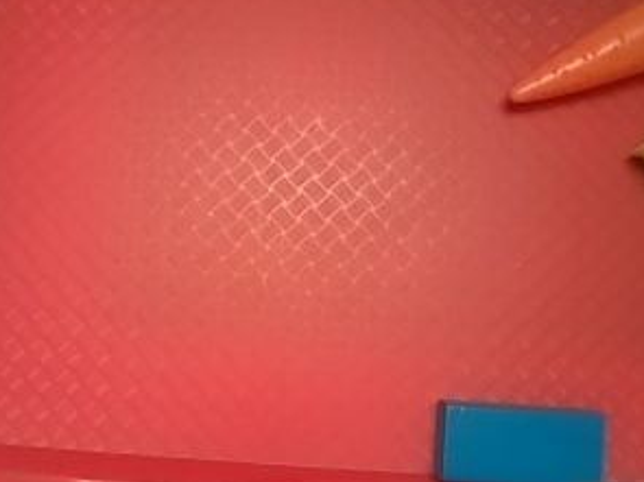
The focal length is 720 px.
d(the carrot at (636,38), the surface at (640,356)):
12.2 centimeters
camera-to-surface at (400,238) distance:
28.4 centimeters
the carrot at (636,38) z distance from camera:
29.0 centimeters
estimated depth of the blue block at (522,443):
26.4 centimeters
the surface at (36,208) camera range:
27.4 centimeters
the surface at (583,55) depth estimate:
29.0 centimeters
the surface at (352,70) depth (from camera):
29.4 centimeters
